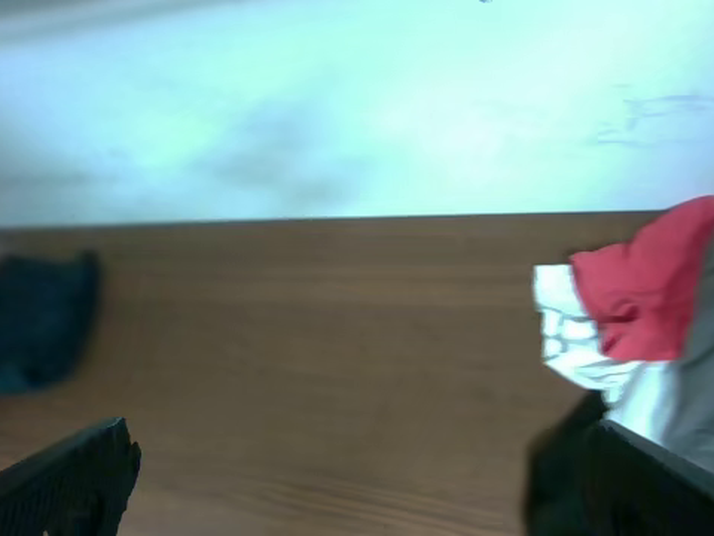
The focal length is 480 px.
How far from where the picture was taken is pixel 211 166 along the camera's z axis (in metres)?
0.710

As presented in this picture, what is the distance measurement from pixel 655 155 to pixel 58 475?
0.657m

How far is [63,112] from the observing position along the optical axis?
0.658m

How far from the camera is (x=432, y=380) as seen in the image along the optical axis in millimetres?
603

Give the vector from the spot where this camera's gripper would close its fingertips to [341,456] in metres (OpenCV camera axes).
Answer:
(-0.019, 0.192, 0.487)

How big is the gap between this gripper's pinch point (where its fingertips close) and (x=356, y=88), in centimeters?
51.2

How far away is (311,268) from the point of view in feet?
2.416

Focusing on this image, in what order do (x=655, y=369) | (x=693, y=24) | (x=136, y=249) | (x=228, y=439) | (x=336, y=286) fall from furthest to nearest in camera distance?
(x=136, y=249) → (x=336, y=286) → (x=228, y=439) → (x=655, y=369) → (x=693, y=24)

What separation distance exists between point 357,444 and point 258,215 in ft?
1.349

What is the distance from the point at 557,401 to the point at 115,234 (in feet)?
2.566

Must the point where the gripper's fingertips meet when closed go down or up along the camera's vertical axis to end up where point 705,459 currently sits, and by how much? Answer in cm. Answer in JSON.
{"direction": "down", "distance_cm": 14.8}

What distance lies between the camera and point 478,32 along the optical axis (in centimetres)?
46.7

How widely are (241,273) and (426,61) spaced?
42.8 centimetres

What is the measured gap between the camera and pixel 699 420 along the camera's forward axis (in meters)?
0.474

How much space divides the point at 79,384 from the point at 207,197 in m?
0.348

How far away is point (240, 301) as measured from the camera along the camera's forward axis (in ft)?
2.417

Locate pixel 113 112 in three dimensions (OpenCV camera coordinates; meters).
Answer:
(-0.327, -0.209, 0.643)

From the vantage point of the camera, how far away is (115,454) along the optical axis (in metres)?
0.088

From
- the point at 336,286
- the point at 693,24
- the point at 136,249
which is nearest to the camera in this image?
the point at 693,24

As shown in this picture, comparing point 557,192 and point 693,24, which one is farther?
point 557,192

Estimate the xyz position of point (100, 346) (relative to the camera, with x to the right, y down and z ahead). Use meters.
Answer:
(-0.406, 0.123, 0.758)

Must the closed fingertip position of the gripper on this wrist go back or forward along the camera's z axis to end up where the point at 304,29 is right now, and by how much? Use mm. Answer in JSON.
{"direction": "forward", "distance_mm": 396}

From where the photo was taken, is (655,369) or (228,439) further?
(228,439)

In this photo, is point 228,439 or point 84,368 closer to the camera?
point 228,439

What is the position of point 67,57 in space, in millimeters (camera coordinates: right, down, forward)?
(-346, -252, 570)

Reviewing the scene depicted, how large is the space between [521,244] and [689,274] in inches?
7.86

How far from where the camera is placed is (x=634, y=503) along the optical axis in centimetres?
7.8
